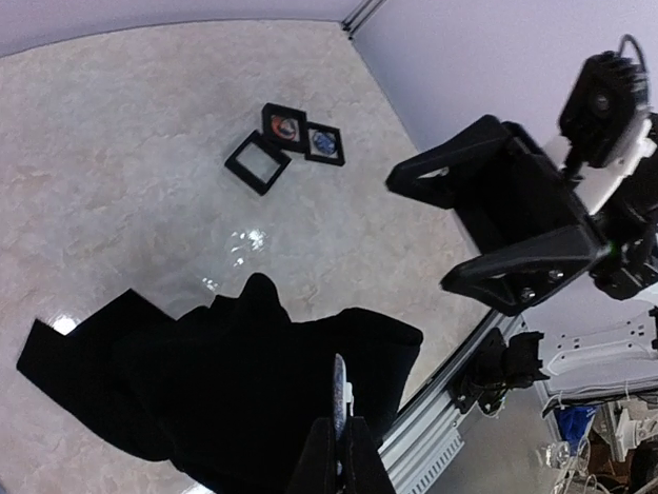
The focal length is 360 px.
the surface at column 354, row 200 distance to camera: 23.0 inches
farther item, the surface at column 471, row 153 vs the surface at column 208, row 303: The surface at column 208, row 303
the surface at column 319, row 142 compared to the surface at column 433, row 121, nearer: The surface at column 319, row 142
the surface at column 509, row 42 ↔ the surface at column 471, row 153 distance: 22.2 inches
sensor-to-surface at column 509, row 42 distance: 21.9 inches
